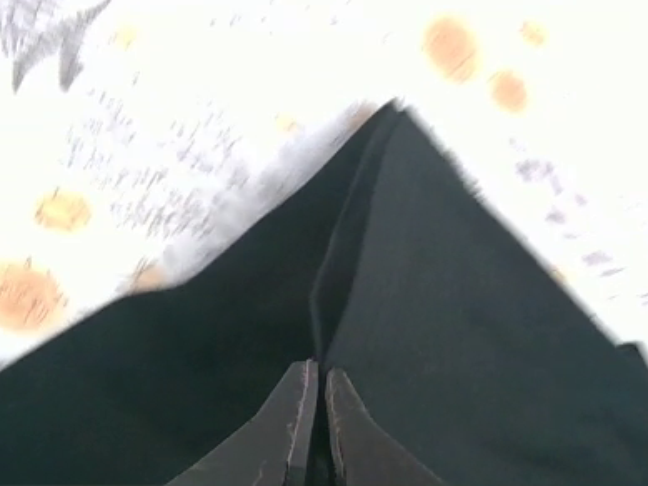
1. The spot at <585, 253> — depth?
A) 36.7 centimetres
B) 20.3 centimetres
A) 36.7 centimetres
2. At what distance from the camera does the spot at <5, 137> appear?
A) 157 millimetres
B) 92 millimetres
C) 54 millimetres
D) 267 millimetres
D) 267 millimetres
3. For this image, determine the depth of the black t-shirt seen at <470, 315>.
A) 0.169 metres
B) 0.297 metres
B) 0.297 metres
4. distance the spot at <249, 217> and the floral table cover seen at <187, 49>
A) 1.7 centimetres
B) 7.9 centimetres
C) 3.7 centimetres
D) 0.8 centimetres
B) 7.9 centimetres
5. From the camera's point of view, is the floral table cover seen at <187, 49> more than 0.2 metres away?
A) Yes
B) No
A) Yes
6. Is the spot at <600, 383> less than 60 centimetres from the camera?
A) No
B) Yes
B) Yes
